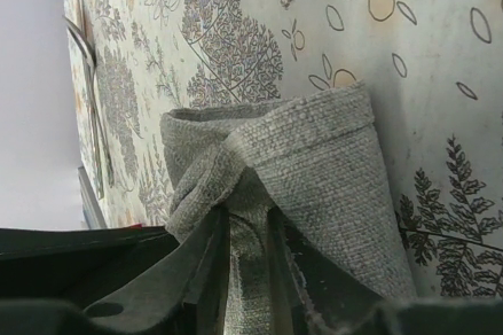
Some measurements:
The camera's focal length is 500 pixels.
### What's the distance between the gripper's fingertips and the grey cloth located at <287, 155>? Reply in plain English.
Close to 0.040 m.

